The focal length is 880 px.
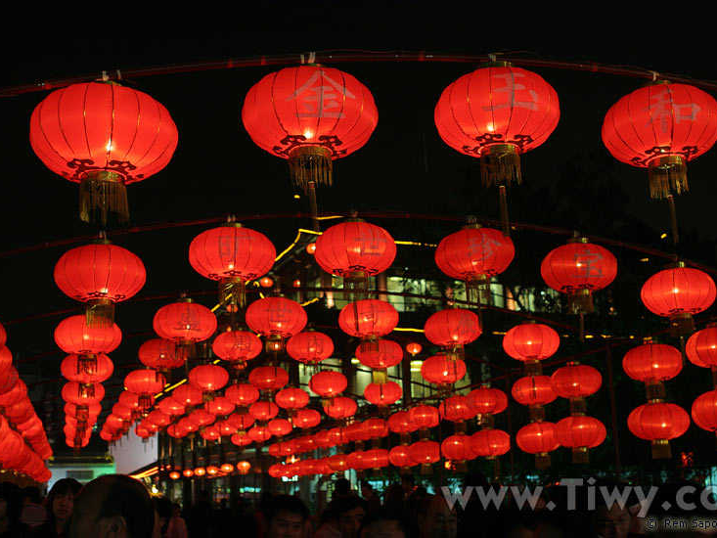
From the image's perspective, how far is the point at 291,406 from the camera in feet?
54.0

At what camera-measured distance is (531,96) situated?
541cm

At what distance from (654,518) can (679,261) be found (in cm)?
578

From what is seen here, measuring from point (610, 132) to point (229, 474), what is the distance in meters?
36.0

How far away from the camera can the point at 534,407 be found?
42.4 ft

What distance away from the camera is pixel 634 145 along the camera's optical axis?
571 cm

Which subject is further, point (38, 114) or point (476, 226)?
point (476, 226)

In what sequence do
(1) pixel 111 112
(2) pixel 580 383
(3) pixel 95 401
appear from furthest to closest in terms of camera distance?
(3) pixel 95 401 > (2) pixel 580 383 > (1) pixel 111 112

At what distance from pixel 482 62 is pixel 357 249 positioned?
8.53 ft

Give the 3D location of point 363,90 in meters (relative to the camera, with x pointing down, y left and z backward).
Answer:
(-1.10, -0.03, -5.39)

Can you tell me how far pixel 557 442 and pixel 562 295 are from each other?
552 cm

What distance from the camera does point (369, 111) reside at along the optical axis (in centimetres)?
543

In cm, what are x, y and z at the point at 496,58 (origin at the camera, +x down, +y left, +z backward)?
(-133, -87, -554)

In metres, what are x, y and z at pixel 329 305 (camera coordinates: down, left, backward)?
(1.28, 1.02, -30.68)

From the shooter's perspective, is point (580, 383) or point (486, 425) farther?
point (486, 425)

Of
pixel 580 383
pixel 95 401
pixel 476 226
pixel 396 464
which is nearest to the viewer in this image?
pixel 476 226

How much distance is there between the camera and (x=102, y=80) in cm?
523

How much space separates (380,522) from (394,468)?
22446mm

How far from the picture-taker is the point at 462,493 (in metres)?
5.72

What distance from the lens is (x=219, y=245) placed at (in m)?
8.01

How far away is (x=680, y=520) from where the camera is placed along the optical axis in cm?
304

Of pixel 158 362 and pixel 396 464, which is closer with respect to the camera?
pixel 158 362

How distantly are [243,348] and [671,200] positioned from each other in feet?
22.6
